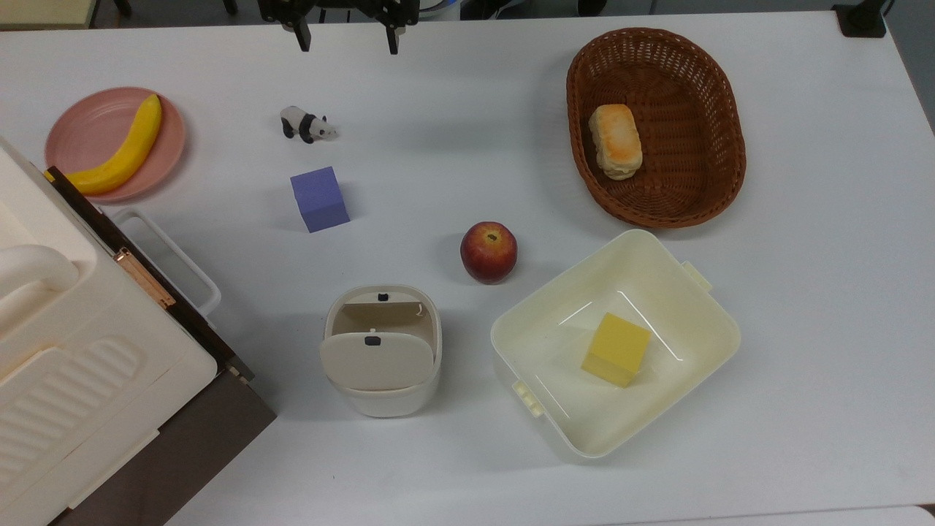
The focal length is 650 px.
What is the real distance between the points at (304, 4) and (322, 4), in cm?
1.7
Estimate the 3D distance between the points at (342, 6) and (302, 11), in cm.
3.9
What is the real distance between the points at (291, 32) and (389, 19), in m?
0.108
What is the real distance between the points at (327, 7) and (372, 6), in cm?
4.5
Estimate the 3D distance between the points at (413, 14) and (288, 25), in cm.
12.6
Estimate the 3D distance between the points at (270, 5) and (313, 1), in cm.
4.8
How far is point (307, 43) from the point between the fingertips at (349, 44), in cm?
4.3
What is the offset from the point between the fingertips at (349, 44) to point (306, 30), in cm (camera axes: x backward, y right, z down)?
0.7, -4.3, -1.3
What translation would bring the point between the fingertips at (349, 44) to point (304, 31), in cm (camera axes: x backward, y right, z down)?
1.4, -4.4, -0.9
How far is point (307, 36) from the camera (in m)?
0.678
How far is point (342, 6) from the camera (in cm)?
61.5
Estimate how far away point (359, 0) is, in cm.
60.0
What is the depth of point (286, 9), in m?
0.636
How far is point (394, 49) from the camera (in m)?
0.667
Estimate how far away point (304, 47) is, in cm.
67.2
